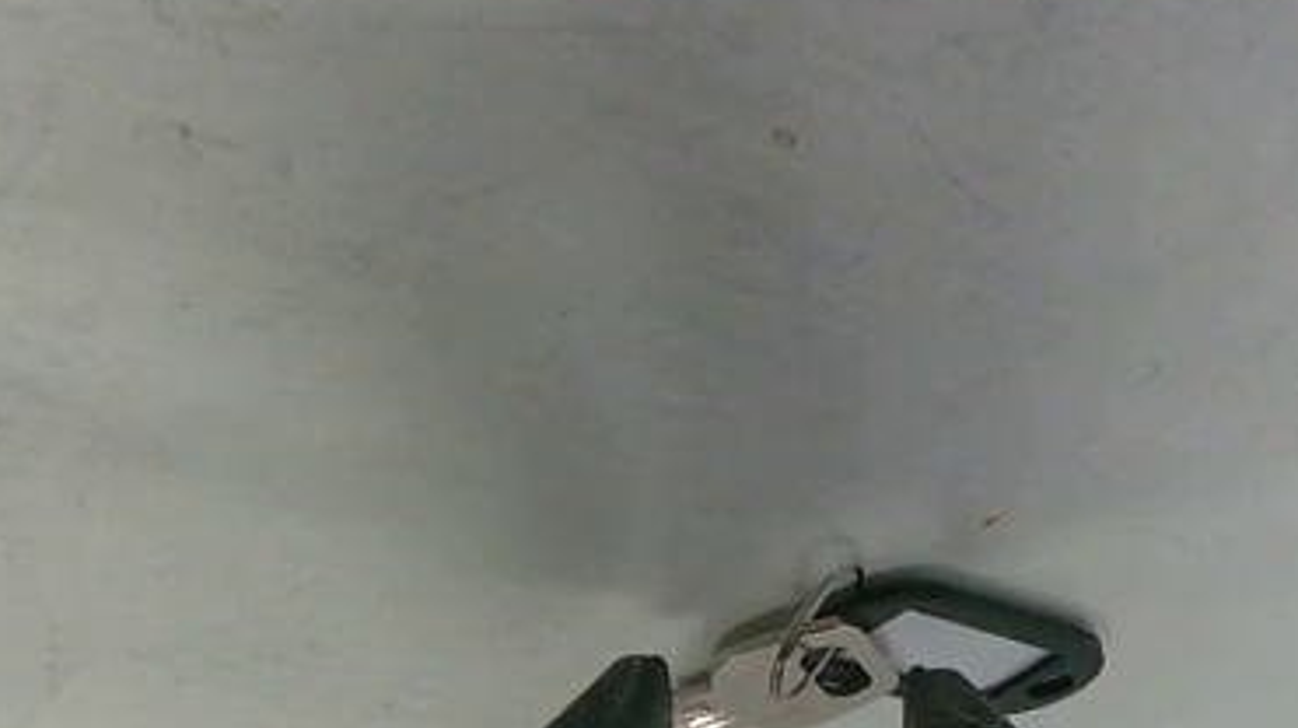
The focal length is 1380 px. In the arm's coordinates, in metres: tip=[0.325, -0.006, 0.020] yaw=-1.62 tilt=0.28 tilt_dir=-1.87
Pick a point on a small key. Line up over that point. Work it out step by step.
Small key: at (837, 666)
Spot straight below the gripper: (754, 574)
Error right in the picture ≈ 0.010 m
Error up in the picture ≈ -0.021 m
Picture right, in the arm's axes = (cos(yaw), sin(yaw)) = (cos(-1.62), sin(-1.62)) = (-0.049, -0.999)
Picture up, in the arm's axes = (-sin(yaw), cos(yaw)) = (0.999, -0.049)
Move = error right × picture right + error up × picture up = 0.010 × (-0.049, -0.999) + (-0.021) × (0.999, -0.049) = (-0.021, -0.009) m
Target = tip + move = (0.325, -0.006) + (-0.021, -0.009) = (0.304, -0.015) m
Distance to move = √((-0.021)² + (-0.009)²) = 0.023 m
Lined up to begin with (within 0.02 m)? 0.023 ≥ 0.02, so no
